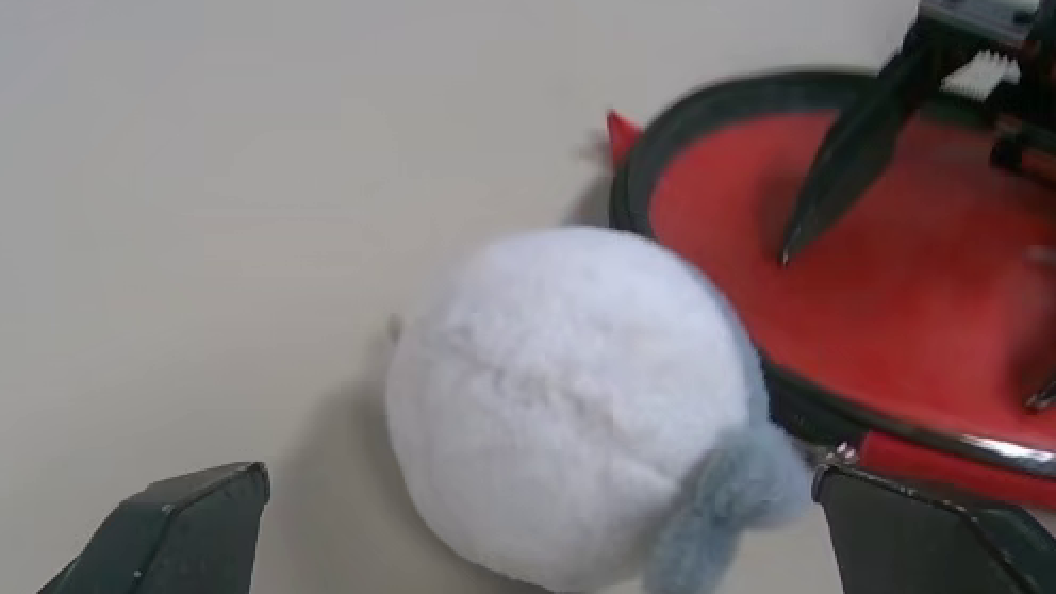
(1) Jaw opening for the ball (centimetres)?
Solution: Around 7.4 cm
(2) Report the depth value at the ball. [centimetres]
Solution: Around 14.1 cm
